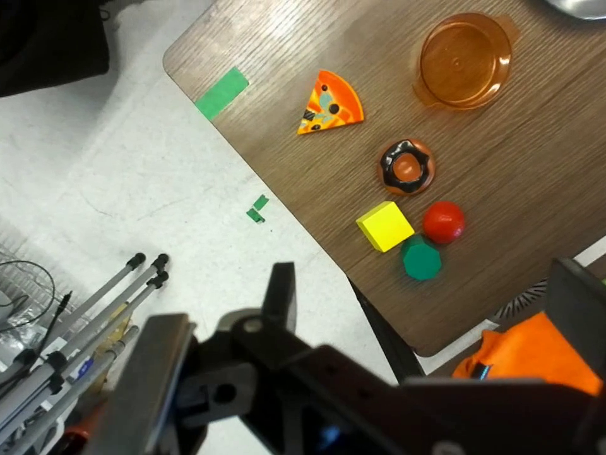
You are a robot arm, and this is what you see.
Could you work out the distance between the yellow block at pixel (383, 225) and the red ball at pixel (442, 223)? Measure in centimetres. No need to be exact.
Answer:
6
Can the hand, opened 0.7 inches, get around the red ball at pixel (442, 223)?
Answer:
nope
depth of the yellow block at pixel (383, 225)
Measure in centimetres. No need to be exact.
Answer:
48
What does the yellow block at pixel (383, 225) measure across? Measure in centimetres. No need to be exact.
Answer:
4
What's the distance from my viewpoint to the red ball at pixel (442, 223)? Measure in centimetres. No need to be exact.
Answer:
47
